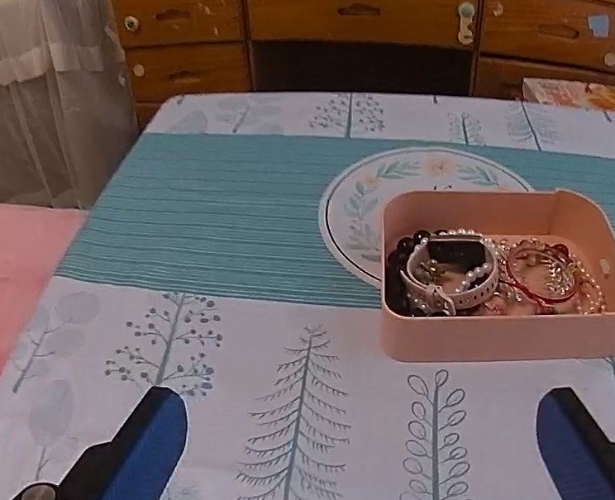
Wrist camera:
Looking through the camera, the point at (476, 47) is about 97cm away.
From the lens, the point at (414, 485) is about 26cm away.
The photo places the point at (137, 76) at a depth of 118cm.
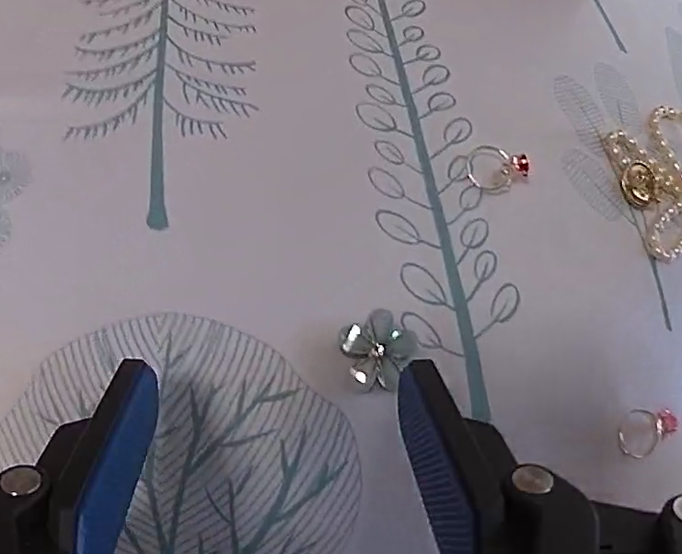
Looking through the camera, the point at (615, 351) is about 18cm away.
From the lens, the point at (664, 92) is about 24cm away.
The photo places the point at (104, 52) at a depth of 17cm.
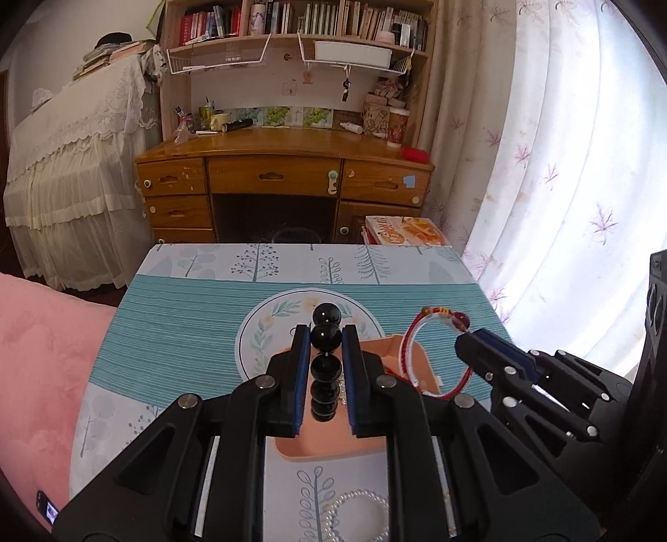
Looking through the camera, the point at (256, 179) is about 88cm away.
From the lens, the point at (361, 466) is about 21cm away.
The photo places the point at (338, 336) at a depth of 12cm.
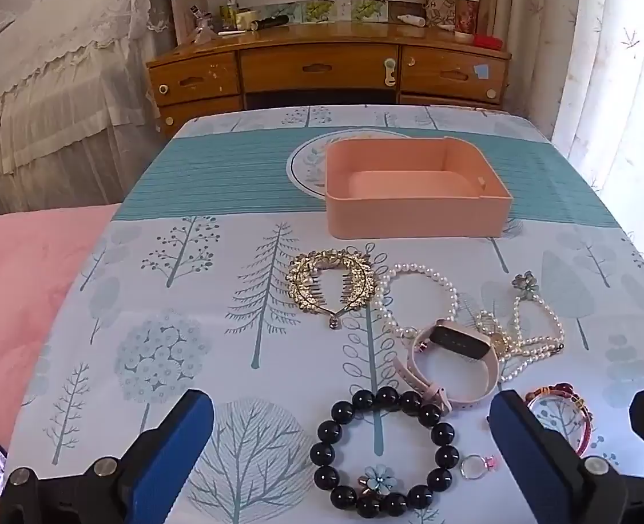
Looking through the camera, the point at (529, 44) is about 80cm away.
From the lens, the point at (258, 350) is about 26cm away.
The photo places the point at (386, 349) at a depth of 25cm.
